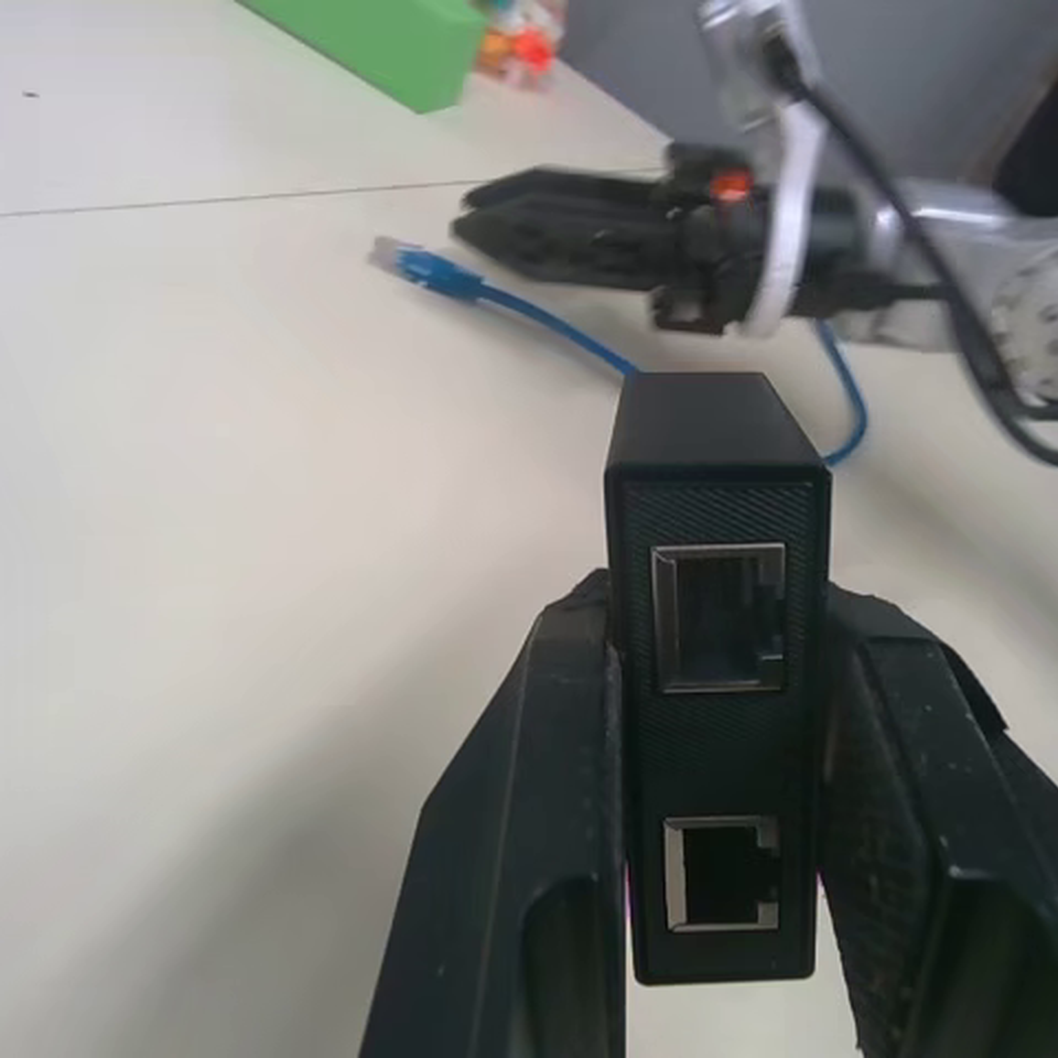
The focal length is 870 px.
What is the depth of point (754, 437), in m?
0.09
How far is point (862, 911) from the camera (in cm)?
7.0
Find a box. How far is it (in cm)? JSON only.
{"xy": [717, 477], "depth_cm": 7.5}
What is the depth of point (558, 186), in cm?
31.7
